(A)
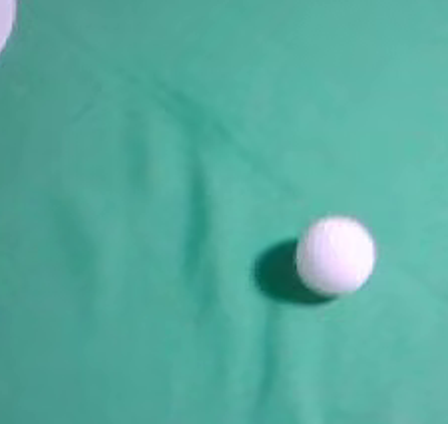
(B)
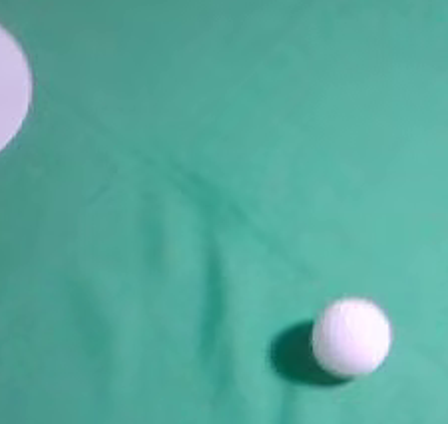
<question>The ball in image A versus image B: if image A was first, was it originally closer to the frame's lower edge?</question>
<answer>no</answer>
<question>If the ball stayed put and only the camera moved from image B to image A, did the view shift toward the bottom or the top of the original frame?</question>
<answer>the bottom</answer>
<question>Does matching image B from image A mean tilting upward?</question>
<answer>yes</answer>
